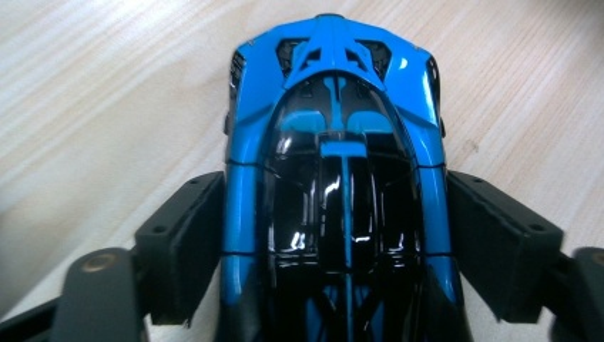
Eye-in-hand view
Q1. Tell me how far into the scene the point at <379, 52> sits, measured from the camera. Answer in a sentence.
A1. The camera's distance to the point at <379, 52> comes out to 9.3cm.

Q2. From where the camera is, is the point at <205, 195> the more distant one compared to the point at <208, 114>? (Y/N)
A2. N

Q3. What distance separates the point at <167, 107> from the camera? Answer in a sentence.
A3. The camera's distance to the point at <167, 107> comes out to 11.8cm.

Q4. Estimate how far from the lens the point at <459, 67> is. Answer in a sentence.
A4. From the lens, the point at <459, 67> is about 12.8cm away.

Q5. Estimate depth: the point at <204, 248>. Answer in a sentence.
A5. The point at <204, 248> appears at a camera distance of 7.3cm.

